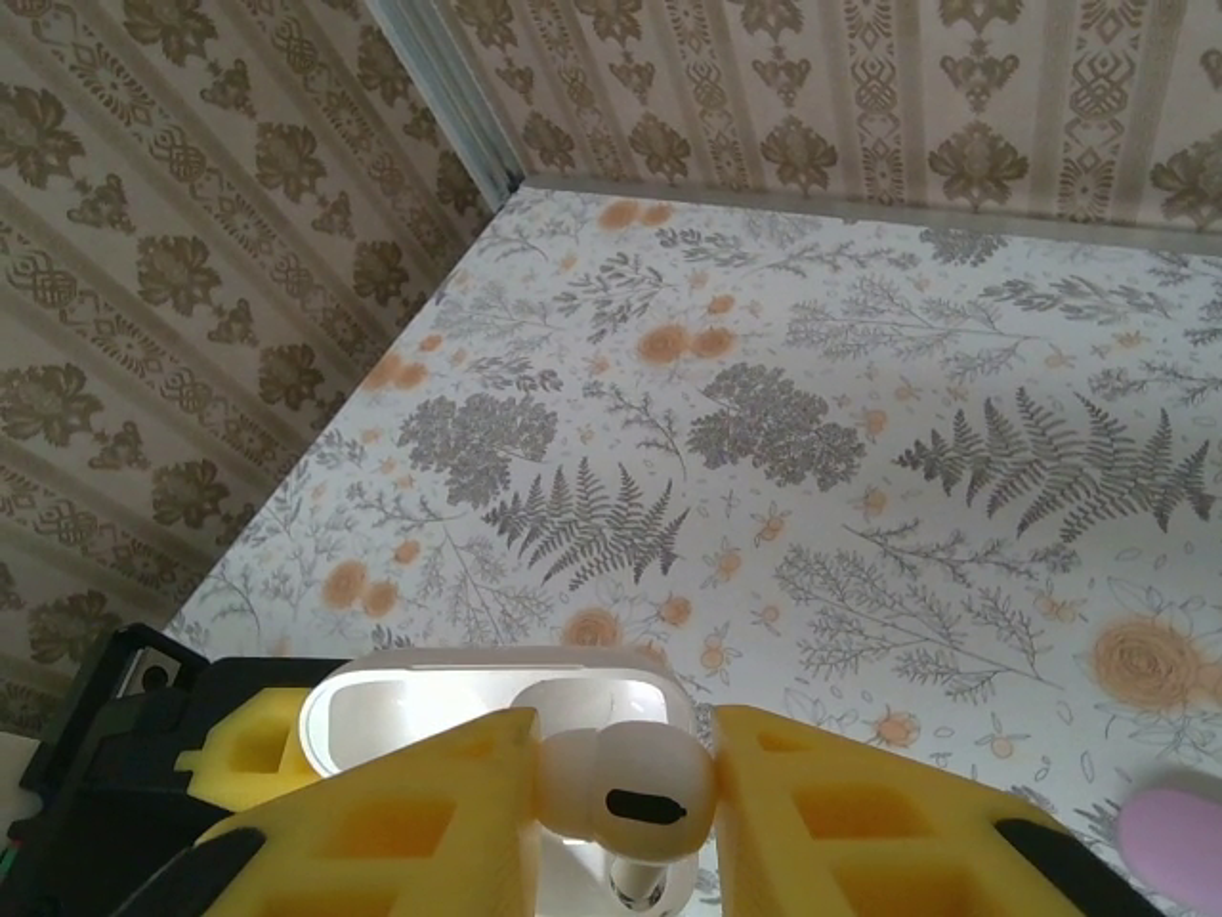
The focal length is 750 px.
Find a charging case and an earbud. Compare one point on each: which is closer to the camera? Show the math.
Charging case: at (392, 698), depth ≈ 11.1 cm
Earbud: at (631, 788), depth ≈ 8.1 cm
Compare the depths: 8.1 < 11.1
Answer: earbud
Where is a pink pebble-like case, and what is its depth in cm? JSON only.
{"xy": [1169, 830], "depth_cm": 29.5}
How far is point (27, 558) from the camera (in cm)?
59.0
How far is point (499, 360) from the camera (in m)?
0.65
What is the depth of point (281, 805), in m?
0.07
